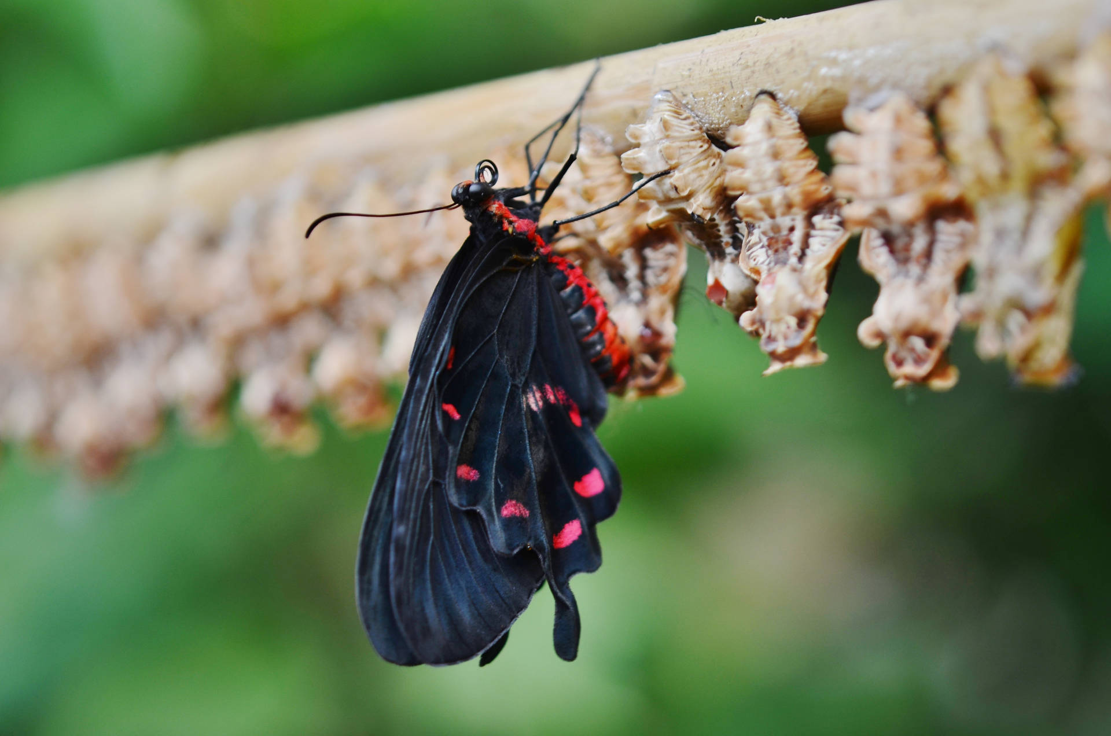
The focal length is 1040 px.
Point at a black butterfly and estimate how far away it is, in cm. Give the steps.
Location: (492, 439)
Edges: (452, 662), (581, 97)
Size in the image = sqrt((581 - 452)^2 + (662 - 97)^2) = 580 px
Real size: about 5.4 cm
Distance = focal length * real size / size in the image = 1040 * 5.4 / 580 = 9.7 cm
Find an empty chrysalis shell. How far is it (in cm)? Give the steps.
Location: (1015, 219)
Edges: (991, 55), (1042, 383)
Size in the image = sqrt((1042 - 991)^2 + (383 - 55)^2) = 332 px
Real size: about 2.5 cm
Distance = focal length * real size / size in the image = 1040 * 2.5 / 332 = 7.8 cm
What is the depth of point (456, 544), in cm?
9.4
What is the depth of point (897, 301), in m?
0.082
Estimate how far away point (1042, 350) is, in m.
0.077
